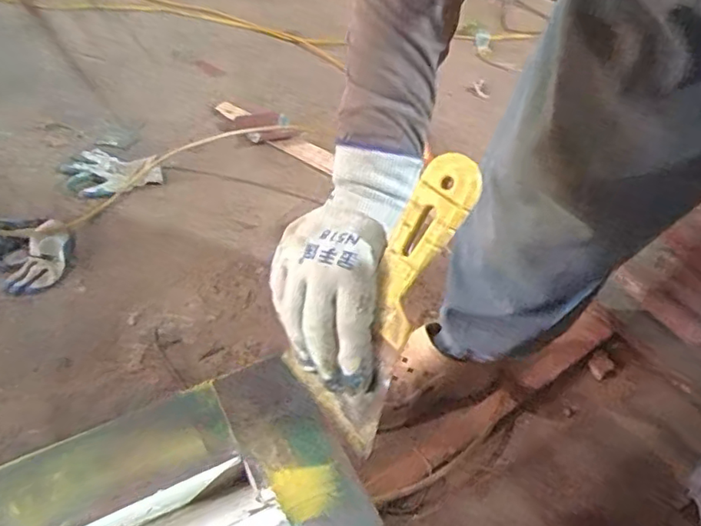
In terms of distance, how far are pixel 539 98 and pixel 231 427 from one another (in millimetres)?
366

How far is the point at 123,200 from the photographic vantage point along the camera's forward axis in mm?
1086

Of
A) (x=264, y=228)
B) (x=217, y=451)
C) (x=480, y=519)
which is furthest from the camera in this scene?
(x=264, y=228)

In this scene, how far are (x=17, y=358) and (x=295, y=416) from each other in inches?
25.46

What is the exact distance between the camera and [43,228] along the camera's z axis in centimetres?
100.2

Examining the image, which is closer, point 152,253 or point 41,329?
point 41,329

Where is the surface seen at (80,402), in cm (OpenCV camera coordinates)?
(-38.7, 19.9, 81.2)

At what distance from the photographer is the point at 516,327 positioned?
2.395ft

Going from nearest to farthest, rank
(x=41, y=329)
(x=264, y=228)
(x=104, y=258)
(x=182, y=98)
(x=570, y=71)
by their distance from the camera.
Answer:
(x=570, y=71) → (x=41, y=329) → (x=104, y=258) → (x=264, y=228) → (x=182, y=98)

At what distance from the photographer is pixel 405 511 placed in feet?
2.380

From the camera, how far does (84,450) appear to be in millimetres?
378

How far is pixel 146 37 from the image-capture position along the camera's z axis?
181.0 centimetres

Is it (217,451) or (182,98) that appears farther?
(182,98)

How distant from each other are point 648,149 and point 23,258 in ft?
3.060

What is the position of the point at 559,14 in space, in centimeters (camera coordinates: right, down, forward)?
(17.1, -20.4, 48.5)

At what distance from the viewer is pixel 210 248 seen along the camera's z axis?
41.48 inches

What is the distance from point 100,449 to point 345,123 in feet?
0.902

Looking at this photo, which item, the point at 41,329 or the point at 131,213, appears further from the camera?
the point at 131,213

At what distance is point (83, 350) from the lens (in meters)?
0.878

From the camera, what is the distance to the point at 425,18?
14.68 inches

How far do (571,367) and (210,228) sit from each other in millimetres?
666

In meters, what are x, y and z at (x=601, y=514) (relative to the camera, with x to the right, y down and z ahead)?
(0.311, 0.313, 0.739)

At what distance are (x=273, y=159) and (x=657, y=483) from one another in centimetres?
86.4
